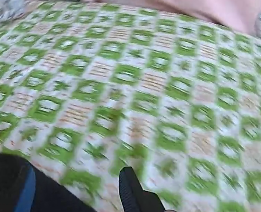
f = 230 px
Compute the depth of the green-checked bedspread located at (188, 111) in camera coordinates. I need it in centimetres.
around 30.6 cm
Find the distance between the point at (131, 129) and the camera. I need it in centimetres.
around 26.1 cm
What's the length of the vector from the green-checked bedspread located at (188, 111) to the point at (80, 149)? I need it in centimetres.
around 15.7 cm
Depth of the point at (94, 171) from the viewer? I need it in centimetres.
around 21.5 cm
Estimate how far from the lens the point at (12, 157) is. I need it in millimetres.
around 187 mm
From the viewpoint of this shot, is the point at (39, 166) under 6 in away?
no
